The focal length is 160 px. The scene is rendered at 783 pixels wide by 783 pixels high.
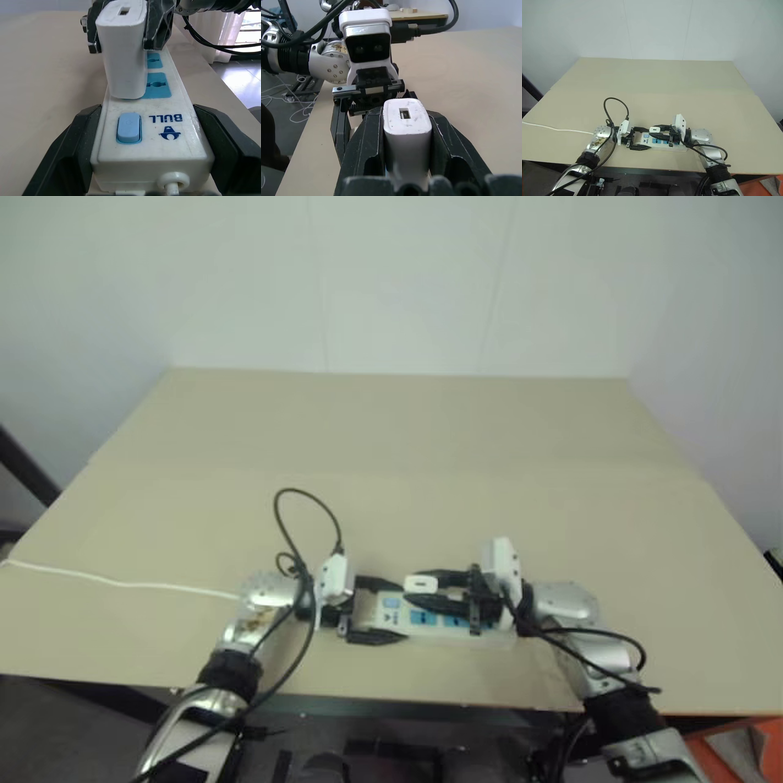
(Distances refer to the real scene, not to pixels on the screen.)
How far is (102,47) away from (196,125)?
0.203ft

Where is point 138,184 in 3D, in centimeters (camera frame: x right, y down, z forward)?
(0.4, 4.3, 8.1)

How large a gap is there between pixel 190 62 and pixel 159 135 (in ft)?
0.563

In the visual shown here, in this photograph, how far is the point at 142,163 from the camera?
7.1 centimetres

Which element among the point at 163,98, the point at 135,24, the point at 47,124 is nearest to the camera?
the point at 135,24

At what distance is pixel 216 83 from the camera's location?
0.180 metres

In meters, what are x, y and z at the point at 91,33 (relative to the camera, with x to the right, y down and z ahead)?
(-0.019, -0.032, 0.079)

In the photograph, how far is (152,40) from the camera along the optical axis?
0.228 ft

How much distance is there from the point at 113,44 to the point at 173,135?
52 millimetres

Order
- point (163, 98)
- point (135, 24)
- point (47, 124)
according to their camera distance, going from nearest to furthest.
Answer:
point (135, 24), point (163, 98), point (47, 124)

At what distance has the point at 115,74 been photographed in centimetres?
8.8

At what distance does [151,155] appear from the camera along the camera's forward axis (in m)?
0.072

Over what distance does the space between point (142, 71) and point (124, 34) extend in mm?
24

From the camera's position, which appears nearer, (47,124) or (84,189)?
(84,189)

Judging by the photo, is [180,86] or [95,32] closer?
[95,32]

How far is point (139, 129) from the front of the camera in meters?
0.080

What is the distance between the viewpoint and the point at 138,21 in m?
0.069

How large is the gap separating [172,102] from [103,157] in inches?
2.11

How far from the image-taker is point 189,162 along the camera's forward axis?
2.73 inches

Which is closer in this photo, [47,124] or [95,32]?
[95,32]

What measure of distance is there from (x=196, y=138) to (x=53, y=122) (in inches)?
4.40

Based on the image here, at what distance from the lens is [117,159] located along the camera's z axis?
7.1 cm

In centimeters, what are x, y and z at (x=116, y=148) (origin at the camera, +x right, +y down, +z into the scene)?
(-0.7, 2.3, 7.5)
